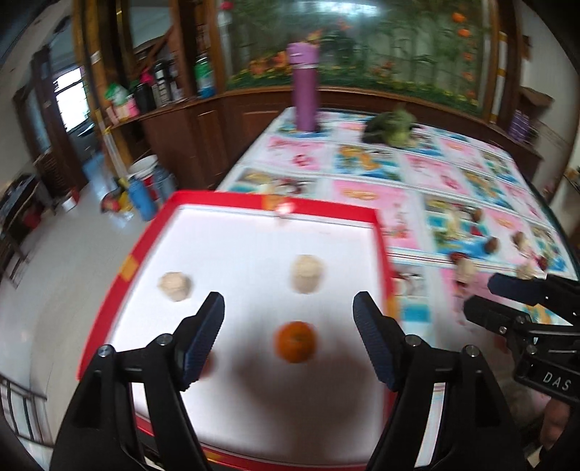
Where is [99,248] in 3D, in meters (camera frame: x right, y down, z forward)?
(-1.485, 0.078, 1.299)

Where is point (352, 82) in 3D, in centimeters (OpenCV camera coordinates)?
(38.5, -92.5, 104.5)

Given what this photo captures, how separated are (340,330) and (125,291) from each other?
0.705 feet

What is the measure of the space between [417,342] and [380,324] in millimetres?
19

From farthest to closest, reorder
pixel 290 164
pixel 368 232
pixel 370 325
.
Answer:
pixel 290 164, pixel 368 232, pixel 370 325

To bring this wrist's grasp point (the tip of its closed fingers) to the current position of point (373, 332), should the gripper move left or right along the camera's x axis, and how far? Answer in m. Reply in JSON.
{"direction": "right", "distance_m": 0.037}

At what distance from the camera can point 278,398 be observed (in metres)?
0.135

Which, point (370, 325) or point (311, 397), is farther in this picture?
point (311, 397)

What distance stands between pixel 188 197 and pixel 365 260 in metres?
0.232

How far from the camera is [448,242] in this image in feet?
0.784

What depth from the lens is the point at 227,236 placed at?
250 millimetres

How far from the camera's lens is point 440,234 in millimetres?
248

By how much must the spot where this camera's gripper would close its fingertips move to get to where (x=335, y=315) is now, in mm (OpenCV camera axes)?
(42, 32, 53)

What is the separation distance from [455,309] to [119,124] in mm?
2038

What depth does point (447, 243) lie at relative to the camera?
9.38 inches

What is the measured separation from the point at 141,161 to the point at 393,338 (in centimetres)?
199.8

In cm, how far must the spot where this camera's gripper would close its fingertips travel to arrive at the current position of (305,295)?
7.1

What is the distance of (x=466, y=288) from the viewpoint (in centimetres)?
19.0

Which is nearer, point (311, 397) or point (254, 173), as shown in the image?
point (311, 397)

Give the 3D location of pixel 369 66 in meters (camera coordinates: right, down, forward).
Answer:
(0.484, -1.021, 0.956)

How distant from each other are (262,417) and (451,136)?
0.747m

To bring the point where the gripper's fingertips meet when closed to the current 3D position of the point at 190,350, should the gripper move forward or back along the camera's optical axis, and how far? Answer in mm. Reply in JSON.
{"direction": "back", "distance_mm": 61}

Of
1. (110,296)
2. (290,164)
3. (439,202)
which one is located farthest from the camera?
(290,164)

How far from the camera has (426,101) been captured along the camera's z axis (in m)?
0.959

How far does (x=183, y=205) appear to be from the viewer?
27.9cm

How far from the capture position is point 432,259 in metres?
0.224

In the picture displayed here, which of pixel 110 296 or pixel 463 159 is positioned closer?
pixel 110 296
